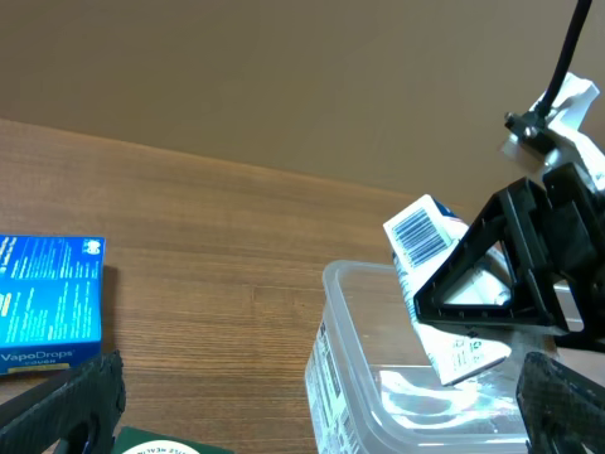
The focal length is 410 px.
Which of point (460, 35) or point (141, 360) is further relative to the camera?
point (460, 35)

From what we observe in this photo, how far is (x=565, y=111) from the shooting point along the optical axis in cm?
20.6

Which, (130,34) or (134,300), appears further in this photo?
(130,34)

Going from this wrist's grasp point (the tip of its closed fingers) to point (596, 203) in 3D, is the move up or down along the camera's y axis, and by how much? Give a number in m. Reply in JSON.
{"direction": "up", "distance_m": 0.044}

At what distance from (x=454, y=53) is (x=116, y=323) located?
0.540m

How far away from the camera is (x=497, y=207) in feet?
0.620

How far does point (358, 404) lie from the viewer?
189 millimetres

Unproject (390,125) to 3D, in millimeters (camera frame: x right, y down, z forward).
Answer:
(134, -154, 619)

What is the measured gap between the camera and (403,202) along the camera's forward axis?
2.162 feet

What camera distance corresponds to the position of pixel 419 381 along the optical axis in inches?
13.25

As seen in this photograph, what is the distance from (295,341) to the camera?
0.343 meters

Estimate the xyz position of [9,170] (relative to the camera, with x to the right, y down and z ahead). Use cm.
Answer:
(-31.3, -6.0, 45.0)

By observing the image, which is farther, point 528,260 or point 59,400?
point 528,260

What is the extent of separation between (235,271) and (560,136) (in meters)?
0.294

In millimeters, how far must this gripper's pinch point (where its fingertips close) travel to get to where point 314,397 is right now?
204

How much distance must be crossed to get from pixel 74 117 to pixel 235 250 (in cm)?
31.7

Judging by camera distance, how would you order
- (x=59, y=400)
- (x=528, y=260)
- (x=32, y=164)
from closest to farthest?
(x=59, y=400), (x=528, y=260), (x=32, y=164)

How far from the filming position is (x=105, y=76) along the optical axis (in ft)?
1.757

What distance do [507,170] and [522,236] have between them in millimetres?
590

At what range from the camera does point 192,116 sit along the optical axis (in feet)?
1.894

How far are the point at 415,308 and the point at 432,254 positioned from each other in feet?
0.105

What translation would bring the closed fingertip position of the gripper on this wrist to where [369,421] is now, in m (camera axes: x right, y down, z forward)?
(0.026, 0.053, 0.084)

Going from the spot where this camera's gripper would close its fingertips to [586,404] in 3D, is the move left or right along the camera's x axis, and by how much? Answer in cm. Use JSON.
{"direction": "right", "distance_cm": 4.6}

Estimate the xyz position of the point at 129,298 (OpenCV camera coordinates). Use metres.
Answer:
(-0.140, 0.058, 0.337)

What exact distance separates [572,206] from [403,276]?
9.8 cm

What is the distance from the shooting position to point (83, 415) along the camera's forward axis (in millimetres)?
82

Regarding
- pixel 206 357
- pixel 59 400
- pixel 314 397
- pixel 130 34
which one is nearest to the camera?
pixel 59 400
